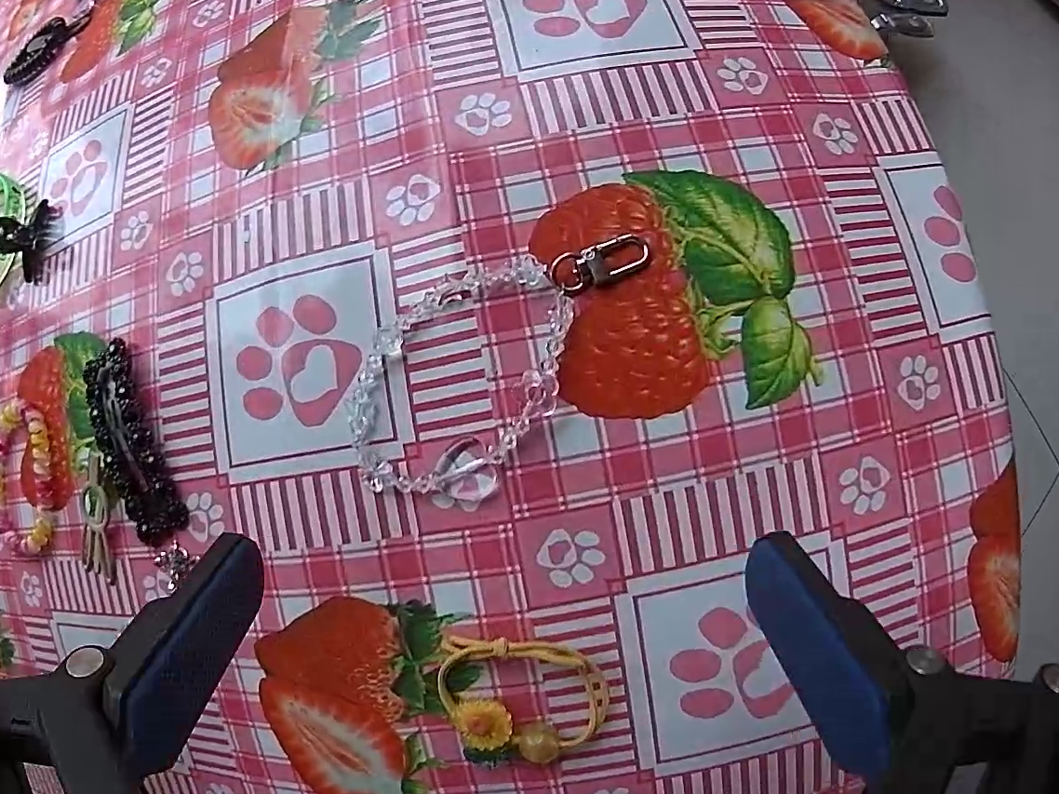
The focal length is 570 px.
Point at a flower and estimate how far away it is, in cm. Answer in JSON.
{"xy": [483, 725], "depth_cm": 15.4}
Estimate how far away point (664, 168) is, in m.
0.179
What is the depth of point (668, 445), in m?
0.167
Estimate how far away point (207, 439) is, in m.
0.189
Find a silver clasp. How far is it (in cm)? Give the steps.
Location: (592, 267)
Opposite edges: (551, 280), (650, 249)
Size in the image = sqrt((650 - 551)^2 + (280 - 249)^2) = 104 px
Real size: about 3.3 cm
Depth = focal length * real size / size in the image = 570 * 3.3 / 104 = 18.1 cm
